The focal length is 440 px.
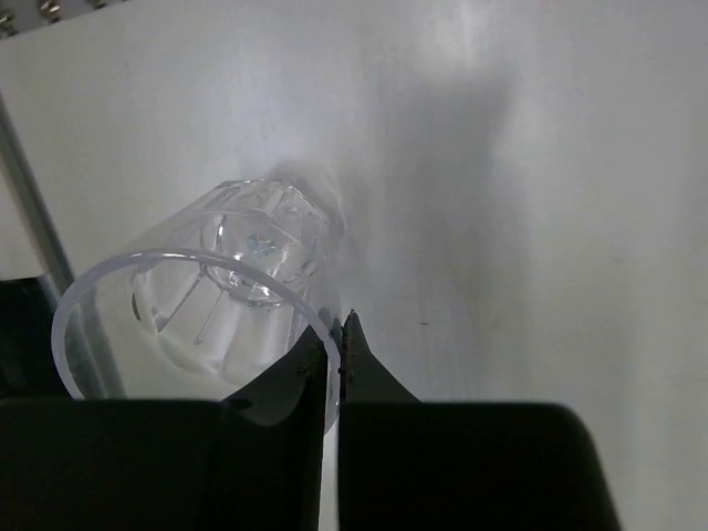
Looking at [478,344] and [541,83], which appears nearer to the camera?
[541,83]

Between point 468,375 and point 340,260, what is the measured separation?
0.090m

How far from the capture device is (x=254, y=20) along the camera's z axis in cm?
19.0

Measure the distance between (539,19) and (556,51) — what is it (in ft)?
0.046

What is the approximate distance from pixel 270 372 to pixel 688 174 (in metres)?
0.184

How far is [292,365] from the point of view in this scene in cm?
9.6

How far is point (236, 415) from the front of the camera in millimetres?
41

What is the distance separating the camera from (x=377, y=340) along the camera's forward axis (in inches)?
9.11

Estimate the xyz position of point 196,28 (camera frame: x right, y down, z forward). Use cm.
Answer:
(-7.2, -11.0, 19.7)

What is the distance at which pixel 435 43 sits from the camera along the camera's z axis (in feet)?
0.585

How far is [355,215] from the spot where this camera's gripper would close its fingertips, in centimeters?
7.5

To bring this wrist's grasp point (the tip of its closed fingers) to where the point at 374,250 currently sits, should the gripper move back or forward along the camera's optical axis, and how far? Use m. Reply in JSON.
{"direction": "forward", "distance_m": 0.065}

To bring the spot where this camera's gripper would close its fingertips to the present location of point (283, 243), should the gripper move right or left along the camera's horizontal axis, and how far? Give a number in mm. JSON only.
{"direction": "left", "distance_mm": 28}

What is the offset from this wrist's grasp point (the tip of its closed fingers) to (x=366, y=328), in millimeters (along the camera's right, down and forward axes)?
(13, 14, 81)

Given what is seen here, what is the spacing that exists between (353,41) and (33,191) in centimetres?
20.1

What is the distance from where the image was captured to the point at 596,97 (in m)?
0.172

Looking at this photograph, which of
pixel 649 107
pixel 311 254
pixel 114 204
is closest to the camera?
pixel 649 107

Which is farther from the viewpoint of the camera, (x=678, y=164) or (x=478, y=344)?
(x=478, y=344)

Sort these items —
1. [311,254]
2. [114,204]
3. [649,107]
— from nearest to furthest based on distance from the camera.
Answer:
[649,107] < [311,254] < [114,204]

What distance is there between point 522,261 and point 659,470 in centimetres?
13.6

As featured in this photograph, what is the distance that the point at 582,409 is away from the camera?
22.0 cm

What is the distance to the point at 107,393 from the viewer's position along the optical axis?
286mm

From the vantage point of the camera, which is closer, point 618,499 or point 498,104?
point 498,104

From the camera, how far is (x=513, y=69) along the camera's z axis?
17.5 centimetres

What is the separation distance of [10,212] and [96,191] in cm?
5.6

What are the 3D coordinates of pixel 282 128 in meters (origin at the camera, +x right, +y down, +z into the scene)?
(-0.034, -0.066, 0.204)

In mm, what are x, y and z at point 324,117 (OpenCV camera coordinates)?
(-13, -69, 198)
